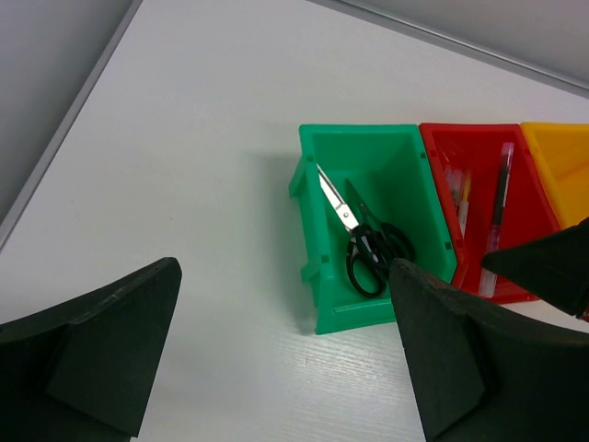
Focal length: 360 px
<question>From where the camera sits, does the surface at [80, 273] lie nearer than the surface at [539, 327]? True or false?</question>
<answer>false</answer>
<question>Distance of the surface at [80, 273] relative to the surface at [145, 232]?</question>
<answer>approximately 63 millimetres</answer>
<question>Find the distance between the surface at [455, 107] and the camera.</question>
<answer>approximately 455 millimetres</answer>
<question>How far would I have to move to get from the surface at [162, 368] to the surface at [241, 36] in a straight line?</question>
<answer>approximately 372 millimetres</answer>
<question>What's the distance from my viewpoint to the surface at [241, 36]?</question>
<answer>approximately 428 millimetres</answer>
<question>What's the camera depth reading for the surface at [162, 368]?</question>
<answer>approximately 294 millimetres</answer>
